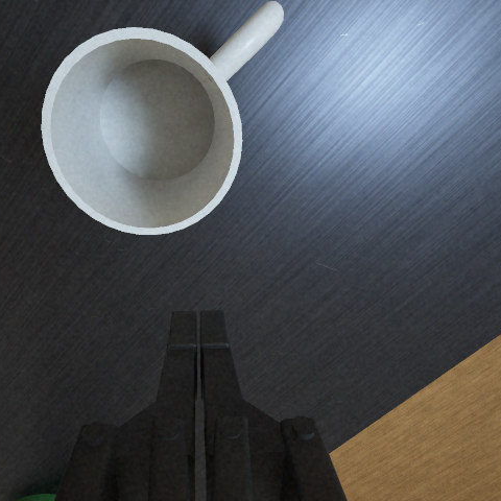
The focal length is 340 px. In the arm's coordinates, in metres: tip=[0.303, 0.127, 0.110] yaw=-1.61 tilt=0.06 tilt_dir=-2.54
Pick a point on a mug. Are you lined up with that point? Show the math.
Mug: pixel (149, 124)
Going straight down, the gripper lands at: (190, 220)
Error right in the image ≈ -0.021 m
Error up in the image ≈ 0.059 m
Image right, in the arm's axes = (cos(yaw), sin(yaw)) = (cos(-1.61), sin(-1.61)) = (-0.039, -0.999)
Image up, in the arm's axes = (-sin(yaw), cos(yaw)) = (0.999, -0.039)
Move = error right * image right + error up * image up = -0.021 * (-0.039, -0.999) + 0.059 * (0.999, -0.039) = (0.060, 0.019) m
New position = tip + move = (0.303, 0.127) + (0.060, 0.019) = (0.363, 0.146) m
Distance to move = sqrt(0.060^2 + 0.019^2) = 0.063 m
Lined up (within 0.02 m)? 0.063 >= 0.02, so no
